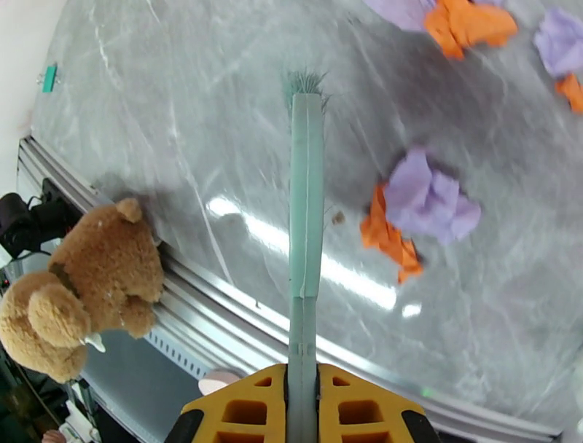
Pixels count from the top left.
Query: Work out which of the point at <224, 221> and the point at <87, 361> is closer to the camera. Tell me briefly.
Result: the point at <224, 221>
